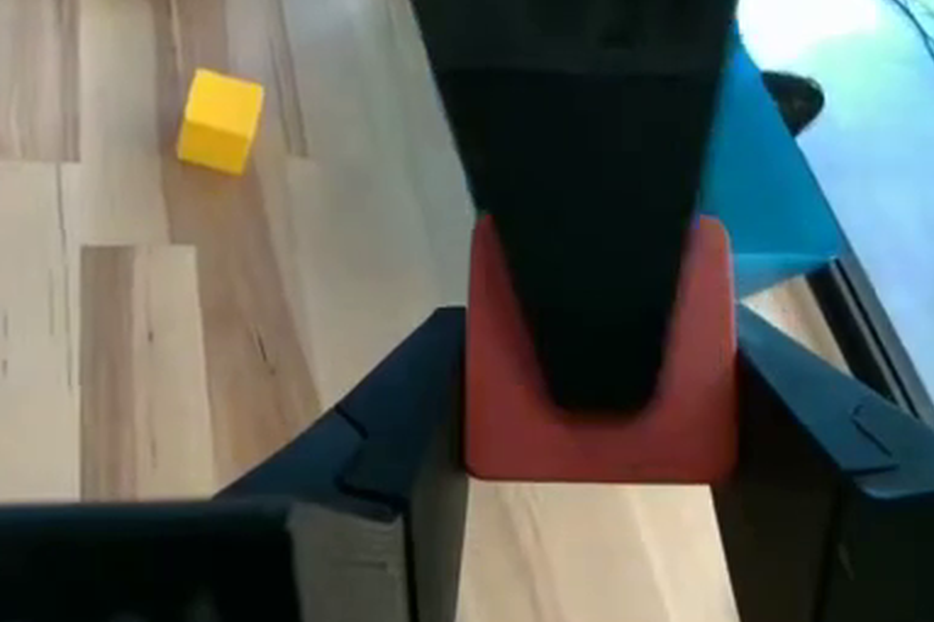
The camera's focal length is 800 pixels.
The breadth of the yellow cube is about 3.1 cm.
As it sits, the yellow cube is 3.0 cm tall.
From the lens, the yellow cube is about 34.2 cm away.
